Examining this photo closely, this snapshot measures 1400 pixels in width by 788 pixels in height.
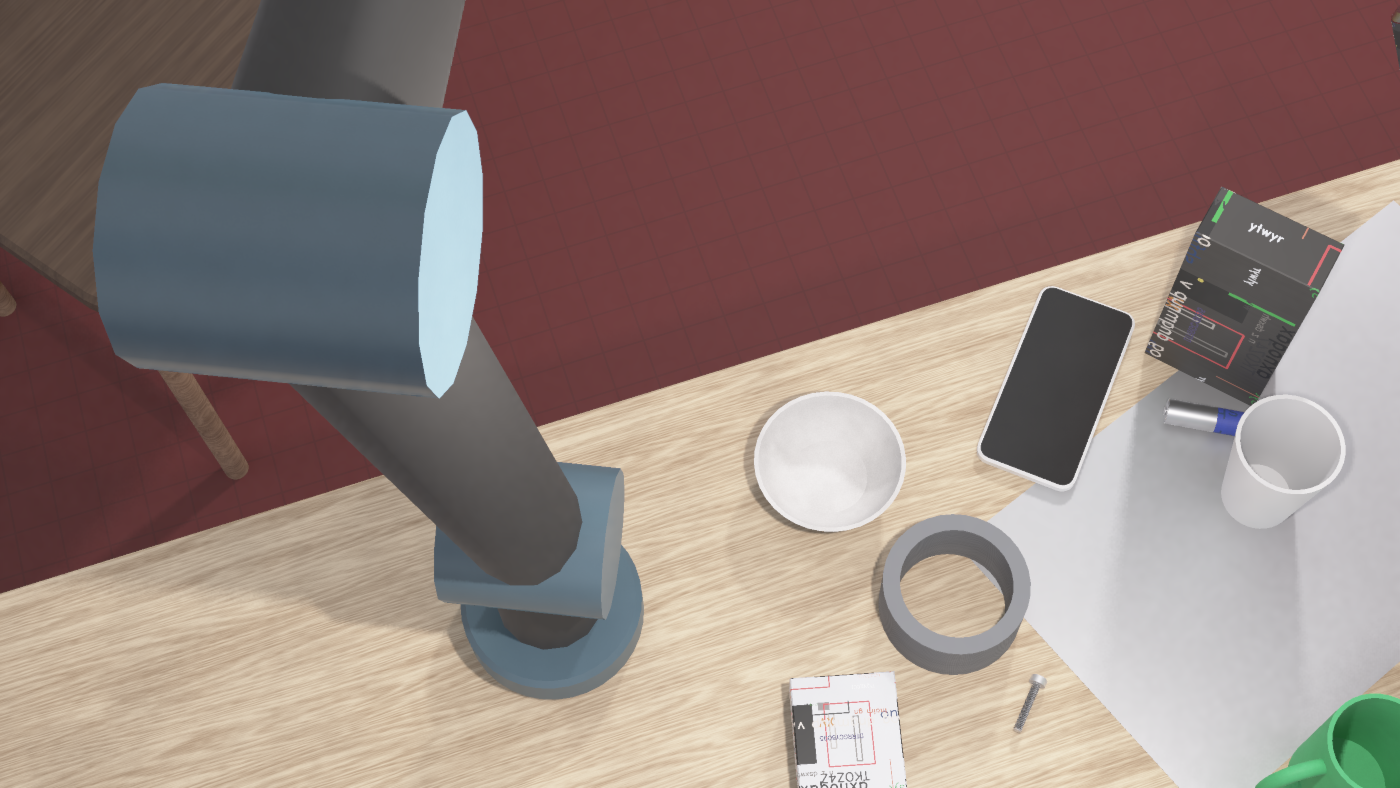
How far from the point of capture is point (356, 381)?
0.615m

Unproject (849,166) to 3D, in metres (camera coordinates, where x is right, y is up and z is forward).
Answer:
(0.189, 0.287, 2.416)

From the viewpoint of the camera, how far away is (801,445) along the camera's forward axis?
54.08 inches

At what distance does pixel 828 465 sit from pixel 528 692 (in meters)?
0.267

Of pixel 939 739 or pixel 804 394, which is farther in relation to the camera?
pixel 804 394

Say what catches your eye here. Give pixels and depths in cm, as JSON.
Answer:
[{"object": "box", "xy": [1241, 295], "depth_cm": 127.2}]

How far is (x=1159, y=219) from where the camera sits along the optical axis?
237.2 cm

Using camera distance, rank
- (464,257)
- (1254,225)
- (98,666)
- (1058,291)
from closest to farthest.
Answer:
1. (464,257)
2. (1254,225)
3. (98,666)
4. (1058,291)

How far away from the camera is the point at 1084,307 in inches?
55.55

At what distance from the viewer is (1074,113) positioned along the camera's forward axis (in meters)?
2.440

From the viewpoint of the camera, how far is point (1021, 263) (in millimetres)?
2351

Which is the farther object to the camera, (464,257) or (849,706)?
(849,706)

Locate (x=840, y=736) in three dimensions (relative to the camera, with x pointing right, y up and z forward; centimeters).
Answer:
(9.2, -22.5, 125.9)

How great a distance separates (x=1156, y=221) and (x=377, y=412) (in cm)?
180.6

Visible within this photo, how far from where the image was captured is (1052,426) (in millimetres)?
1372

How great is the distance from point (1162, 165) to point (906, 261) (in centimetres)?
35.3

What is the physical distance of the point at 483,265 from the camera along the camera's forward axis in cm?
236.9

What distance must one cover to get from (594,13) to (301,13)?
6.238ft
